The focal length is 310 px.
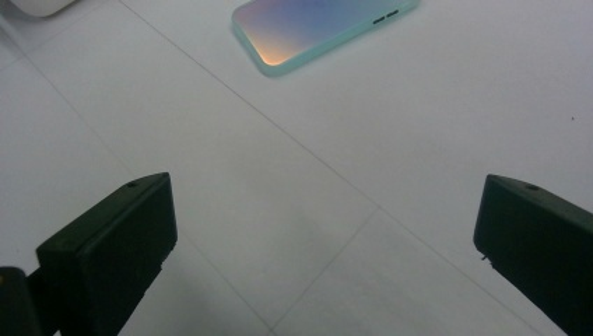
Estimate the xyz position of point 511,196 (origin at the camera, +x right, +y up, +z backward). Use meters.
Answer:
(0.056, -0.008, -0.078)

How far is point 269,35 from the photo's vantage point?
239 mm

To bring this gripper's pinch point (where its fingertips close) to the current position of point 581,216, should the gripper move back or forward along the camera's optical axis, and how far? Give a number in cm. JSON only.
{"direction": "back", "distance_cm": 4.6}

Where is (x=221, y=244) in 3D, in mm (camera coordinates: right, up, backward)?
(-44, -46, -181)

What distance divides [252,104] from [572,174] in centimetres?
20.7

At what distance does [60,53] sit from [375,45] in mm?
261

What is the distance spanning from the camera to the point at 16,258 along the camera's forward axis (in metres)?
0.188

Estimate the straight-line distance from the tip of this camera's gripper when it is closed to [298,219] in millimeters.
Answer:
76

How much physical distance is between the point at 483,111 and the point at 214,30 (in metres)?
0.214

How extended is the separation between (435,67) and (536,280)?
0.601 feet

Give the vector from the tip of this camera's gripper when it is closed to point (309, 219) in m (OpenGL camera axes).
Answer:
(-0.001, -0.024, -0.071)

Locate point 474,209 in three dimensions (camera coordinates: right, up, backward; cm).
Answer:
(10.5, -2.4, -17.7)

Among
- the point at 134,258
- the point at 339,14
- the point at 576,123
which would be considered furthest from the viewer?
the point at 339,14

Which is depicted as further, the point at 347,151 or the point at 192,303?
the point at 347,151

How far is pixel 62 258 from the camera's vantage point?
0.056 m

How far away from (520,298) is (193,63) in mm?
262

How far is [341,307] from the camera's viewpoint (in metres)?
0.163

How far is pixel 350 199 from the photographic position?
18.6 centimetres

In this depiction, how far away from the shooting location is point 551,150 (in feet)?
0.616

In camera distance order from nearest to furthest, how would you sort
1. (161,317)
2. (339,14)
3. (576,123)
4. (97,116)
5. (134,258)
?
(134,258) < (161,317) < (576,123) < (97,116) < (339,14)

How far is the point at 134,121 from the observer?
0.729ft

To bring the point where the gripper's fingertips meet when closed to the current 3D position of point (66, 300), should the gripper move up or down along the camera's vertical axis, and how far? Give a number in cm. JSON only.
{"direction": "down", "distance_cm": 1.9}

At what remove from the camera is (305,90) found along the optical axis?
22.1 centimetres

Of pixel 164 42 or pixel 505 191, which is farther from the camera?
pixel 164 42

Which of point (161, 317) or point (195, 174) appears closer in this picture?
point (161, 317)

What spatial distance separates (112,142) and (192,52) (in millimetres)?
93

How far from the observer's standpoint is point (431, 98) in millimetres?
210
